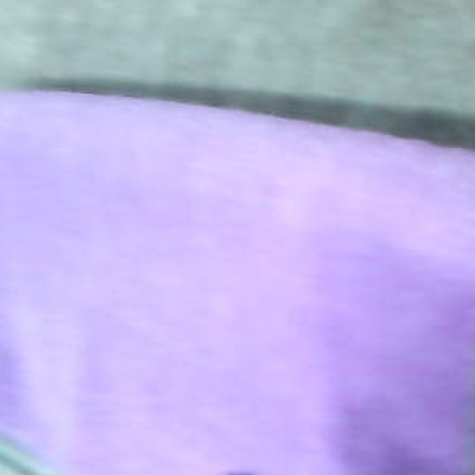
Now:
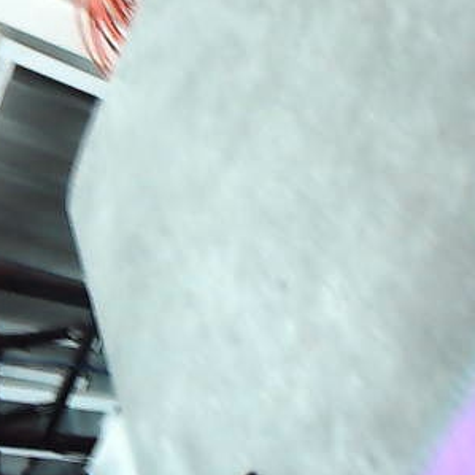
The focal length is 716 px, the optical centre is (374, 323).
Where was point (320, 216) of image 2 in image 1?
out of view
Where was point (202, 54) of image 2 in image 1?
out of view
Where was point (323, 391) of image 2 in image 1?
out of view
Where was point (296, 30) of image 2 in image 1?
out of view
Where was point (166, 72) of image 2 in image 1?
out of view
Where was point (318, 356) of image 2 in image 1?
out of view
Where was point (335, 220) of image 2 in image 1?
out of view
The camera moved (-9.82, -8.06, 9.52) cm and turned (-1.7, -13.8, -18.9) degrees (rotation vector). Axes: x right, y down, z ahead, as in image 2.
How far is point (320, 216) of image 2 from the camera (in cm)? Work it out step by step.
Match in image 1: out of view, so can't triangulate
Estimated depth ≈ 30.8 cm
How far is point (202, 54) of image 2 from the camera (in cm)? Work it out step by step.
Match in image 1: out of view, so can't triangulate
Estimated depth ≈ 49.0 cm
